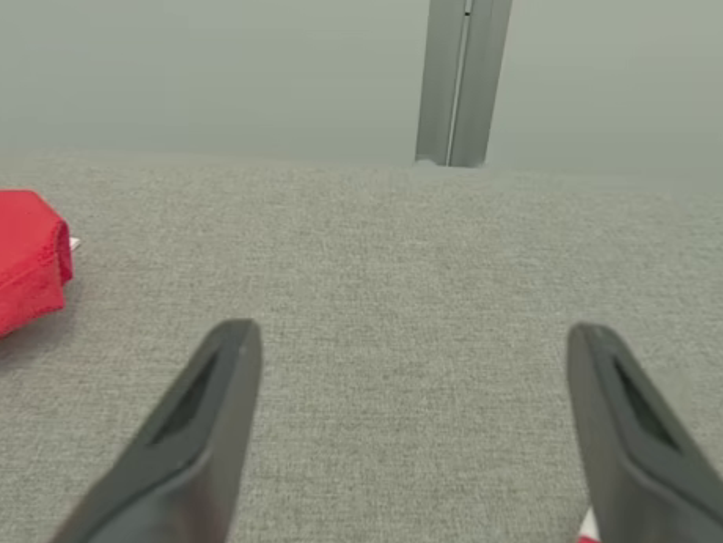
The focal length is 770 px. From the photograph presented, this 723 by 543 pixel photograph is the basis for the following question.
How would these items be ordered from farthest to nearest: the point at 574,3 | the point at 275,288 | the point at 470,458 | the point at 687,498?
1. the point at 574,3
2. the point at 275,288
3. the point at 470,458
4. the point at 687,498

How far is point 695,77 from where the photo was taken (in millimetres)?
737

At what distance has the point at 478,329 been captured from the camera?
11.81 inches

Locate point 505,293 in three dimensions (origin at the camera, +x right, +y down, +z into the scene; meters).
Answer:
(0.061, 0.009, 0.323)

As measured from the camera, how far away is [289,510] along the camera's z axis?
223 millimetres

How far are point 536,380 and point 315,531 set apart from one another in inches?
4.03

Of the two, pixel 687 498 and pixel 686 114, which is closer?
pixel 687 498

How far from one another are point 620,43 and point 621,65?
2.1cm

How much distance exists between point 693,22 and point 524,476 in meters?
0.614

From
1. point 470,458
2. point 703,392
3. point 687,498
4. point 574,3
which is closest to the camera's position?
point 687,498

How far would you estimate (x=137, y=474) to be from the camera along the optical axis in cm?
7.8

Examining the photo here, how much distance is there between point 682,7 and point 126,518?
754 millimetres

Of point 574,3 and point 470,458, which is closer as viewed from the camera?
point 470,458

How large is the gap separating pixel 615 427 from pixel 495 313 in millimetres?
227

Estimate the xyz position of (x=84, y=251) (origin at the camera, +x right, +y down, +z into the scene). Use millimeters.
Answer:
(-119, -9, 336)

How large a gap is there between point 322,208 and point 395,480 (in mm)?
182

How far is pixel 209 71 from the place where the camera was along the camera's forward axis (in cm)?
72.6

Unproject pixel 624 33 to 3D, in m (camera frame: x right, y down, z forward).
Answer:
(0.245, -0.221, 0.716)

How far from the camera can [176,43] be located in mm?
714

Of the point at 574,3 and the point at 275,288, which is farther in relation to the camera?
the point at 574,3

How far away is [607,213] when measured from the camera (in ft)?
1.330

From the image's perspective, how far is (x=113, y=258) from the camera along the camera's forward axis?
0.330 m

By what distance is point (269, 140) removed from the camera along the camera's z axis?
75.7cm
